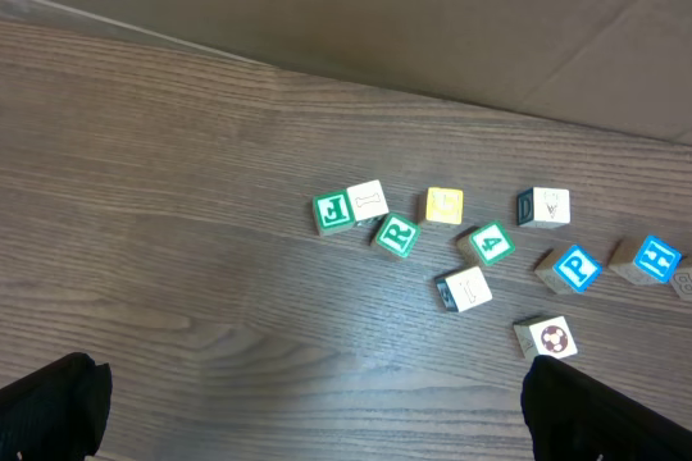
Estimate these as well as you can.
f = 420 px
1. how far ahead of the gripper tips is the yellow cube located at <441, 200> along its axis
0.261 m
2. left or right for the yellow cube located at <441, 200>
right
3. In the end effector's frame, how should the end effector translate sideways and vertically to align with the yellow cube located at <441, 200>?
right by 0.120 m; down by 0.061 m
